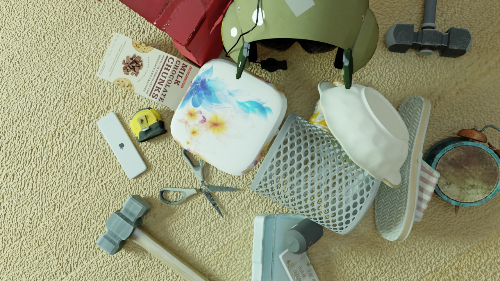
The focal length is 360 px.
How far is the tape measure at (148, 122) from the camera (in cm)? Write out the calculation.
Edge pixels: (131, 130), (162, 118)
Real size across the line of sight ≈ 6.8 cm
Apparent size = sqrt((162 - 131)^2 + (130 - 118)^2) = 33 px
Distance = focal length * real size / apparent size = 360 * 6.8 / 33 = 74.2 cm
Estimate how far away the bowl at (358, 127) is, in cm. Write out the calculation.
Edge pixels: (320, 82), (399, 185)
Real size across the line of sight ≈ 21.6 cm
Apparent size = sqrt((399 - 320)^2 + (185 - 82)^2) = 130 px
Distance = focal length * real size / apparent size = 360 * 21.6 / 130 = 59.8 cm
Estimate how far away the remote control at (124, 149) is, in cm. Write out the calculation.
Edge pixels: (105, 116), (139, 174)
Real size across the line of sight ≈ 14.3 cm
Apparent size = sqrt((139 - 105)^2 + (174 - 116)^2) = 67 px
Distance = focal length * real size / apparent size = 360 * 14.3 / 67 = 76.8 cm
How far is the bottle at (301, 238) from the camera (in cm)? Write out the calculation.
Edge pixels: (289, 251), (319, 224)
Real size across the line of sight ≈ 7.4 cm
Apparent size = sqrt((319 - 289)^2 + (251 - 224)^2) = 40 px
Distance = focal length * real size / apparent size = 360 * 7.4 / 40 = 66.6 cm
